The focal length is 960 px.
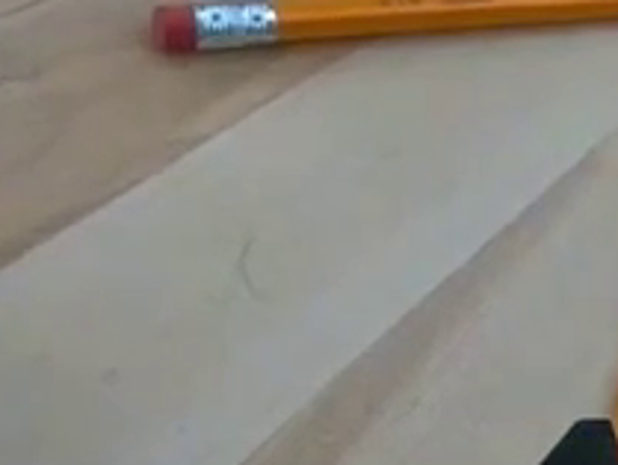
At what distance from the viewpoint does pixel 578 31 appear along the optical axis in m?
0.209

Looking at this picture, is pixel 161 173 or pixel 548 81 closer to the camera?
pixel 161 173

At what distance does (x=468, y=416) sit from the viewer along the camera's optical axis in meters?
0.165

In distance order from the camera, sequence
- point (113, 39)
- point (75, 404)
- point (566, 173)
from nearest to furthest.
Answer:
1. point (75, 404)
2. point (113, 39)
3. point (566, 173)

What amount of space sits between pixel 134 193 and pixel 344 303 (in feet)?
0.123

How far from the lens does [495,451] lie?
0.164 metres

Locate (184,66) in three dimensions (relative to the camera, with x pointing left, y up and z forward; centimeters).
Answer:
(2.0, 2.8, 17.4)

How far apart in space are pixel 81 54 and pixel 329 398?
0.225 ft

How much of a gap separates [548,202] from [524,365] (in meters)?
0.035

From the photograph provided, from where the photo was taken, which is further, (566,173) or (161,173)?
(566,173)

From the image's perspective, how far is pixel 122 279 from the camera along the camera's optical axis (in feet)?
0.513

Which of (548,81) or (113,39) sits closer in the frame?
(113,39)

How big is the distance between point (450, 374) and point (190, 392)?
0.146ft

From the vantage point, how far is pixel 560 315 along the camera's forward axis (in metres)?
0.179

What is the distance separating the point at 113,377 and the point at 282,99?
5.8cm

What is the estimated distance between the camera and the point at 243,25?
175mm

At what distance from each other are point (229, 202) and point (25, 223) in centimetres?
3.1

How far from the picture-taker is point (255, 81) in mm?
177

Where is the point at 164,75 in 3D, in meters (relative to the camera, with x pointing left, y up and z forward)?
(0.023, 0.026, 0.172)

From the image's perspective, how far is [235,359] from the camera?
0.157 metres

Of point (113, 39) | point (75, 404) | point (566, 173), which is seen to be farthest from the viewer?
point (566, 173)

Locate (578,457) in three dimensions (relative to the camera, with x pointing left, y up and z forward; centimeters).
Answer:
(-2.6, -2.2, 8.9)

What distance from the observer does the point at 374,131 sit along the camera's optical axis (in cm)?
18.1
